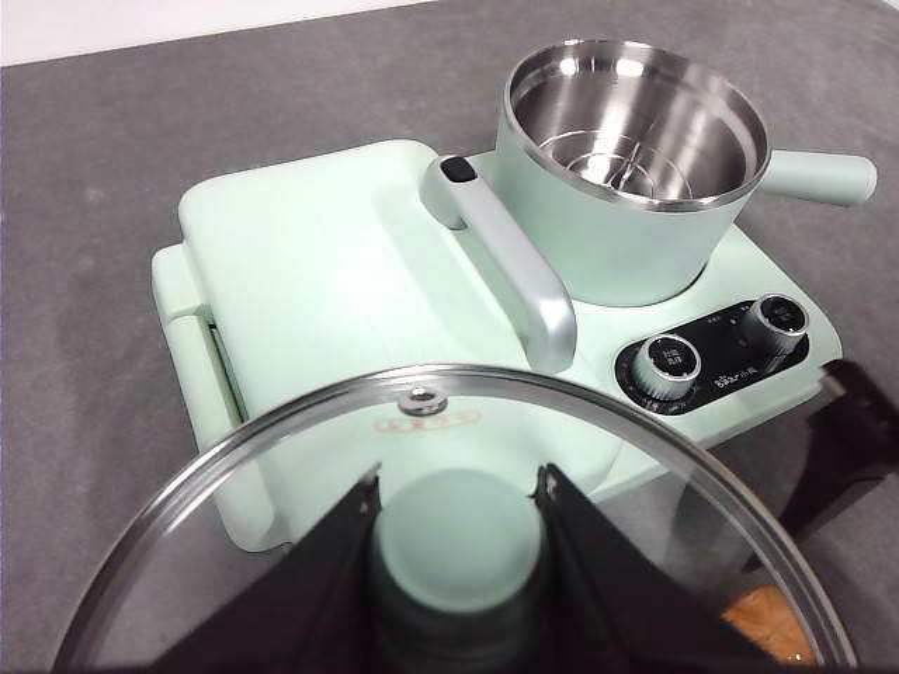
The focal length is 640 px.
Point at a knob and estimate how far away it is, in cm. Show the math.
Position in the image: (666, 365)
Edge pixels: (651, 396), (681, 337)
Size in the image = √((681 - 651)² + (396 - 337)²) = 66 px
Physical size ≈ 3.9 cm
Depth = focal length · physical size / size in the image = 640 · 3.9 / 66 = 37.8 cm
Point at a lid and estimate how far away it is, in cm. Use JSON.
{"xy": [204, 567], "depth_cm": 15.8}
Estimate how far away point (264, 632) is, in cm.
7.2
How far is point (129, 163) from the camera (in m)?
0.515
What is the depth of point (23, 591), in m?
0.319
